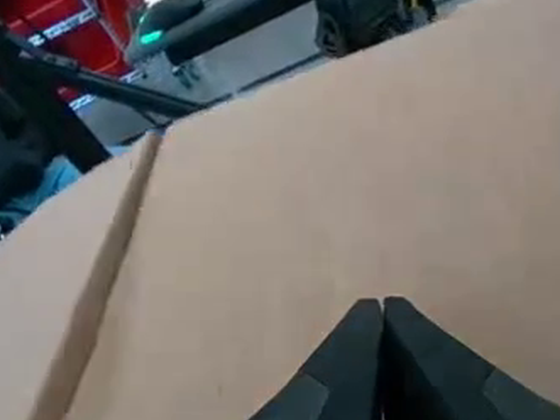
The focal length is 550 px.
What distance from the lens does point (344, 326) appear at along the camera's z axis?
0.09m

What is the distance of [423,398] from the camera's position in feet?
0.24

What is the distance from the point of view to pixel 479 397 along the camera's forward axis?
0.06 m

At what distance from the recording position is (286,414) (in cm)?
6.1

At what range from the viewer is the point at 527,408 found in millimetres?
61

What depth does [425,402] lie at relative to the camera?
7.1 centimetres

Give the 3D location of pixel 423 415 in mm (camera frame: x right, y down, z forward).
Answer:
(19, 28, 72)

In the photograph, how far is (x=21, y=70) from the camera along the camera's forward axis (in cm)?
61.4

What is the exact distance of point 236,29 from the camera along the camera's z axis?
0.87 m

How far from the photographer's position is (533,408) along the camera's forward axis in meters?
0.06

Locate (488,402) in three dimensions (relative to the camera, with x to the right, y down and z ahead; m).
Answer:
(0.025, 0.023, 0.063)
